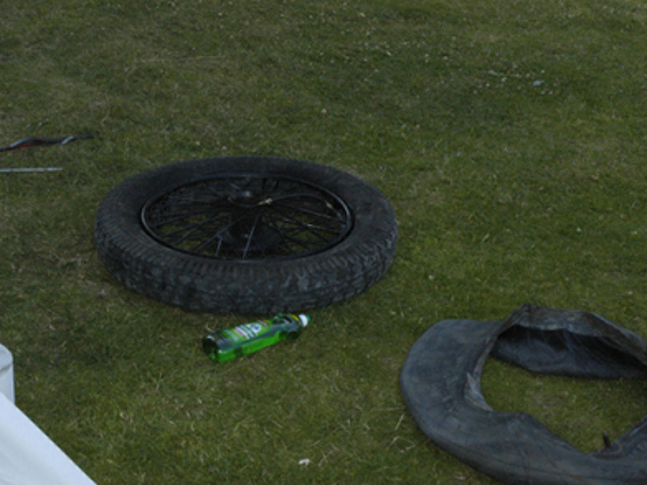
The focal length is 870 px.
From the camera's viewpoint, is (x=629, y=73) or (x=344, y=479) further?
(x=629, y=73)

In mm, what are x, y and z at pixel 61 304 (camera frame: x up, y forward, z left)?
(-250, 3457, 1052)

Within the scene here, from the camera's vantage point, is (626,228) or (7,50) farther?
(7,50)

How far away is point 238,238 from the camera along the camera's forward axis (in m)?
3.76

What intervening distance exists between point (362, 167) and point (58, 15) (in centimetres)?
309

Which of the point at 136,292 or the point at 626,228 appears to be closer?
the point at 136,292

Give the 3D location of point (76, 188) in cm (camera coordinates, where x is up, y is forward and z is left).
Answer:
(27, 438, 126)

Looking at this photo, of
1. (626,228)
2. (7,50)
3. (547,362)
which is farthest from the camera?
(7,50)

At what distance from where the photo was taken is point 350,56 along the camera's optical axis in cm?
622

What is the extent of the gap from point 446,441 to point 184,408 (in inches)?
34.4

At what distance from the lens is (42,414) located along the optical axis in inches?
113

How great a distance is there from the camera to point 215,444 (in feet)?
9.17

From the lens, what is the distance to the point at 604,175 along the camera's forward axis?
16.0 ft

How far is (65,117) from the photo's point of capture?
16.7ft

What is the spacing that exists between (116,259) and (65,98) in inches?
88.0

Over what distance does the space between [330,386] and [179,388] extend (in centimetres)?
54

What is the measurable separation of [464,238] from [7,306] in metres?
2.09

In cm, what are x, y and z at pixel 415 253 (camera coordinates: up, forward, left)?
(-5, 402, -42)

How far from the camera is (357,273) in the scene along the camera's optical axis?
3.50m

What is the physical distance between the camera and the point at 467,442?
2758 millimetres

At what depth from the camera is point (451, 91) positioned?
5.80m

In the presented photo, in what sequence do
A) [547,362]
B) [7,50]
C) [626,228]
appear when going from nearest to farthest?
[547,362] → [626,228] → [7,50]

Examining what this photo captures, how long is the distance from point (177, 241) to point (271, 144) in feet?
4.72
